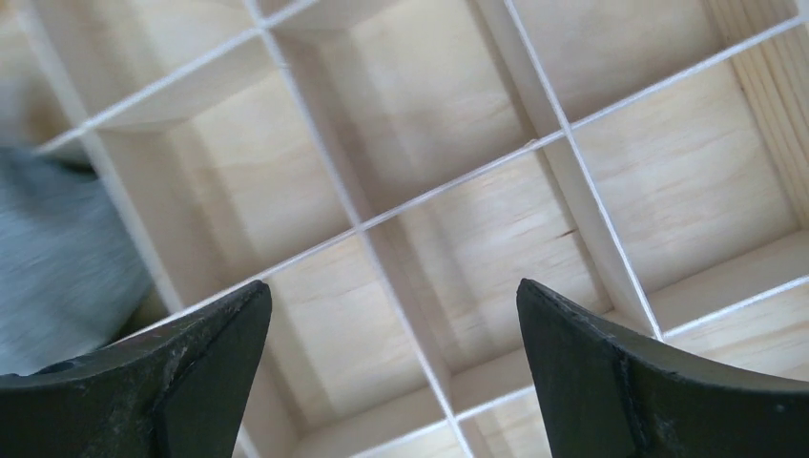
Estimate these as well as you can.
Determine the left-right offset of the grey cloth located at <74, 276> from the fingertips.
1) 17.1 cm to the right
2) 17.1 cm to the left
2)

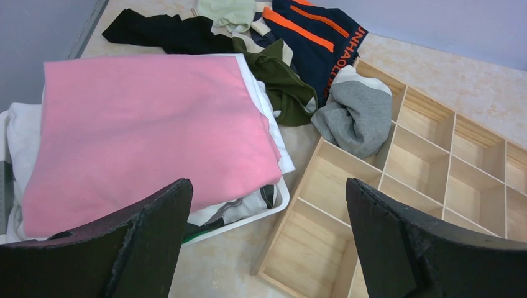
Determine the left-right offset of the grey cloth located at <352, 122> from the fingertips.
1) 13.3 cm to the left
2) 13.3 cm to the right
2)

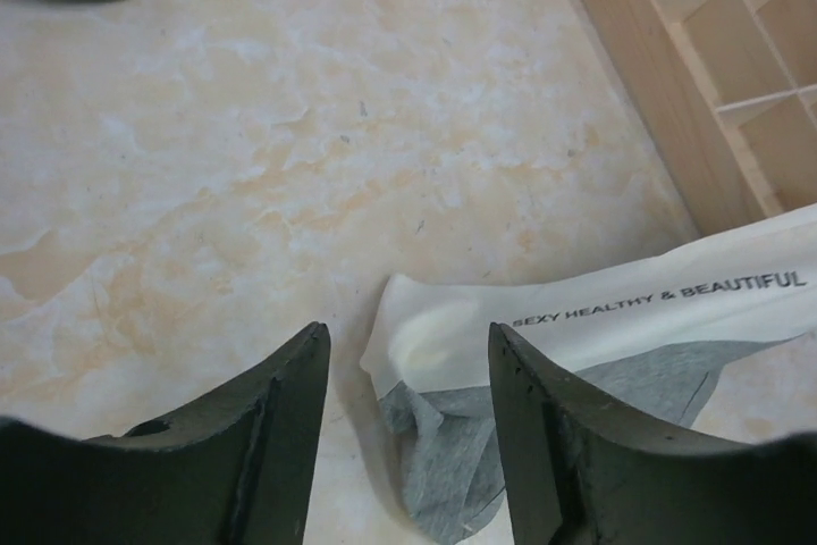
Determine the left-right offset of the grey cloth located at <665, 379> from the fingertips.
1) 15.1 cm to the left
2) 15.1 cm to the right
2)

